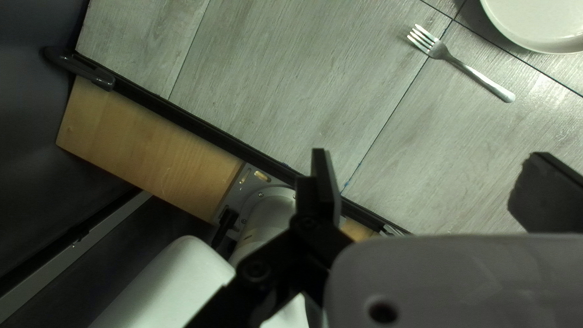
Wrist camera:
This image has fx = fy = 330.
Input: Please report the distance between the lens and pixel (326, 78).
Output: 48.0 centimetres
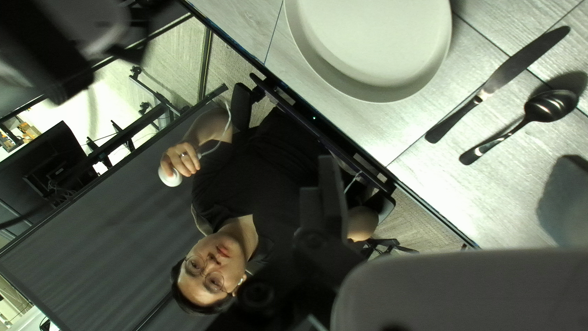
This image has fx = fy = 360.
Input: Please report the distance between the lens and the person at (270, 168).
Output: 90.4 centimetres
